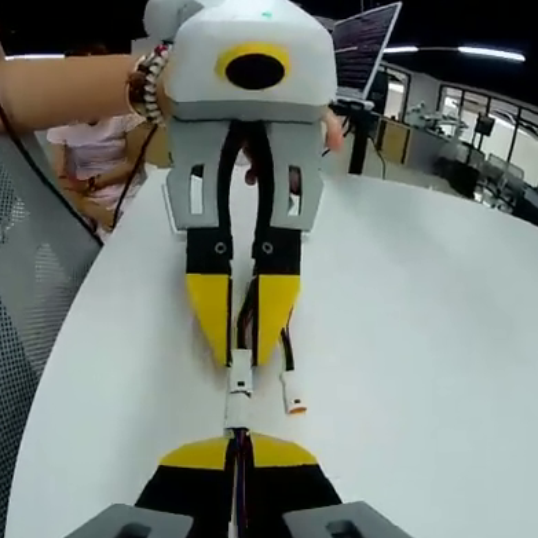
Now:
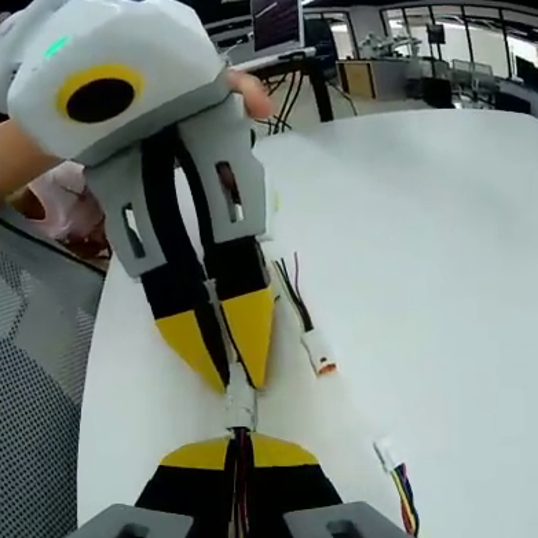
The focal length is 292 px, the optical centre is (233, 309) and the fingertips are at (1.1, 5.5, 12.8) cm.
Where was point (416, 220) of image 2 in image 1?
[411, 296]
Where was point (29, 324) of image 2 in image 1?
[2, 260]
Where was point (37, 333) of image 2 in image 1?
[10, 272]
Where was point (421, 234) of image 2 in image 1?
[413, 311]
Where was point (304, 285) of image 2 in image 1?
[296, 325]
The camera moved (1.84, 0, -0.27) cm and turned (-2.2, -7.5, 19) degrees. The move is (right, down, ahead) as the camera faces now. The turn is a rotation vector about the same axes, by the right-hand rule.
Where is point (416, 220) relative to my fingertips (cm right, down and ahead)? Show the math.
Same point in image 1: (411, 296)
Lens distortion: too large to triangulate
Estimated depth ≈ 19.9 cm
Right of the camera ≈ 15.1 cm
Down from the camera ≈ -7.4 cm
Offset = (right, down, depth) - fingertips = (15.1, -7.4, 19.9) - (1.1, 5.5, 12.8) = (14.0, -12.9, 7.1) cm
Would closing now pinch that exact spot? no
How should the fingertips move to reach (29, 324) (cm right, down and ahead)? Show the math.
Same point in image 1: (2, 260)
Lens distortion: too large to triangulate
Estimated depth ≈ 21.4 cm
Right of the camera ≈ -18.3 cm
Down from the camera ≈ 1.3 cm
Offset = (right, down, depth) - fingertips = (-18.3, 1.3, 21.4) - (1.1, 5.5, 12.8) = (-19.4, -4.2, 8.6) cm
Would closing now pinch that exact spot? no
